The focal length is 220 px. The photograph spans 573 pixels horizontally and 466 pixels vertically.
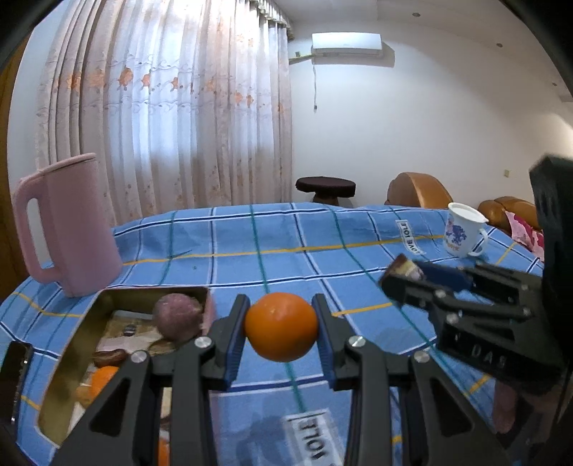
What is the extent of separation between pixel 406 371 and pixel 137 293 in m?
0.256

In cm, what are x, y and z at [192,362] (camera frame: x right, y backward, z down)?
(-3.1, -6.4, 4.1)

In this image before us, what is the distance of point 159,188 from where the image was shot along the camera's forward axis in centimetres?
105.2

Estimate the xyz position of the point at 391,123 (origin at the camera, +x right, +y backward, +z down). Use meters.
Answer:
(1.259, -1.954, -1.374)

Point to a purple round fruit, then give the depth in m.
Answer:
[178,319], 0.179 m

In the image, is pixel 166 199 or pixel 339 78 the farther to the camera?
pixel 339 78

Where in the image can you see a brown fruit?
[109,356]

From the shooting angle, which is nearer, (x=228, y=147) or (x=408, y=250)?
(x=408, y=250)

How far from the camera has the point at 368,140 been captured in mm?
2146

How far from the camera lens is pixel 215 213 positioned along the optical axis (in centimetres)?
40.1

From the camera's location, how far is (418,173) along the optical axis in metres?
1.335

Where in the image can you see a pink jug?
[67, 229]

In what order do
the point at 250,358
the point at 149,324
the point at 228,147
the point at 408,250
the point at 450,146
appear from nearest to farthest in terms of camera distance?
the point at 250,358
the point at 149,324
the point at 408,250
the point at 228,147
the point at 450,146

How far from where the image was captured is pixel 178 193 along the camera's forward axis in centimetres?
113.7

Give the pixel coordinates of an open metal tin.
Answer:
[67,341]

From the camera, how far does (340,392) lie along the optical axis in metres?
0.152

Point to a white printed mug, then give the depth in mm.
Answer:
[463,229], 331 mm

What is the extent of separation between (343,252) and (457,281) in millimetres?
249

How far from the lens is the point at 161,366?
0.064m

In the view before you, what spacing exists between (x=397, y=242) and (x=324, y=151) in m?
2.269

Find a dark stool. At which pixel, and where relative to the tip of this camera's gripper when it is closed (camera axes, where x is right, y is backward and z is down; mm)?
[324, 186], offset (418, -1853, -583)

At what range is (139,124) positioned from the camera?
0.788 meters

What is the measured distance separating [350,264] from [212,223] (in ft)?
0.826
